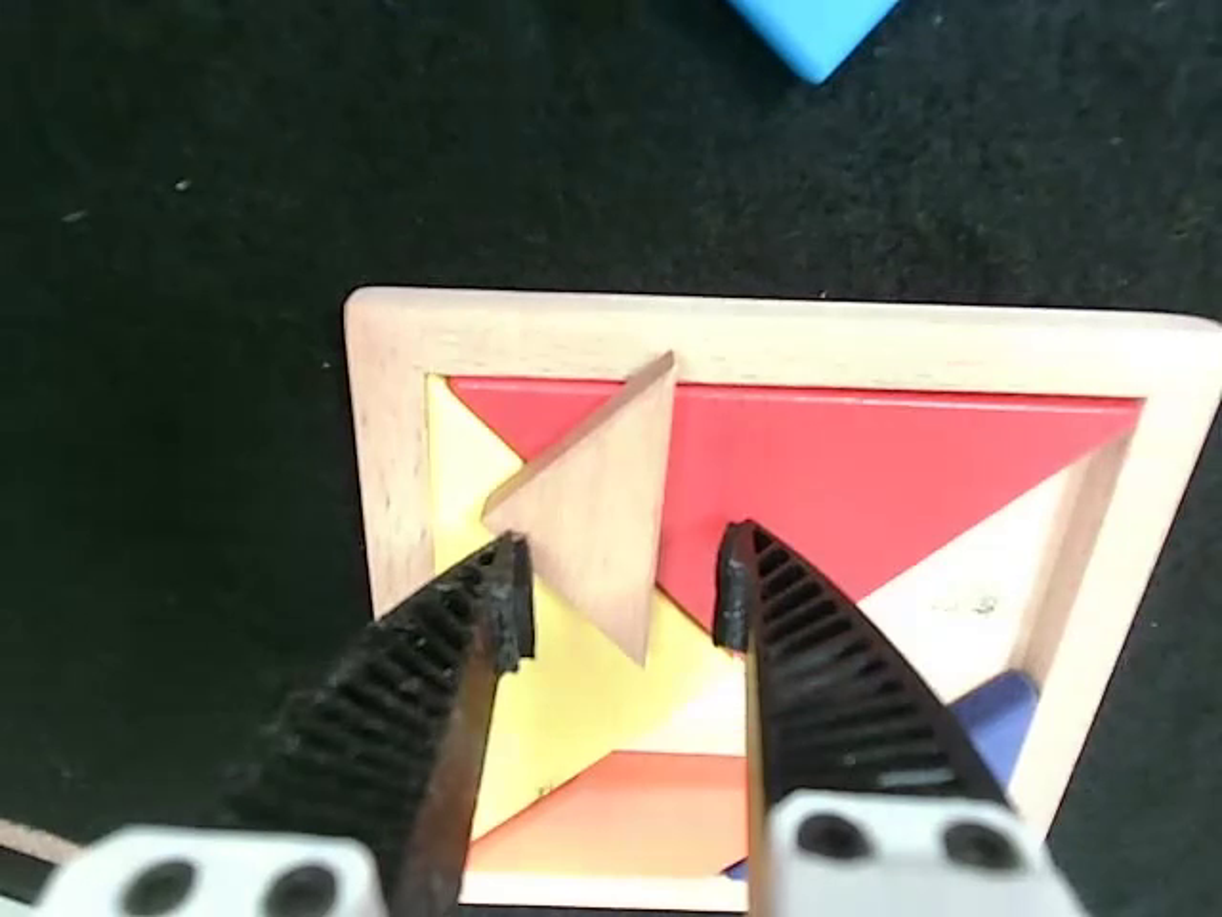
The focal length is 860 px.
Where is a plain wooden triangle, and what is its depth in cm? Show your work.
Location: (592, 507)
Opposite edges: (496, 491), (661, 509)
Span in pixels = √((661 - 496)² + (509 - 491)²) = 166 px
Real span ≈ 2.5 cm
Distance from the camera = focal length · real span / span in pixels = 860 · 2.5 / 166 = 13.0 cm
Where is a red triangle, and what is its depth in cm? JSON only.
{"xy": [898, 469], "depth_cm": 12.7}
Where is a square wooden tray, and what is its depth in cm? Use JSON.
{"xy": [762, 325], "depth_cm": 11.8}
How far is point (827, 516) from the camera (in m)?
0.131
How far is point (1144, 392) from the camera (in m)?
0.123
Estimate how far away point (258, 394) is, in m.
0.129
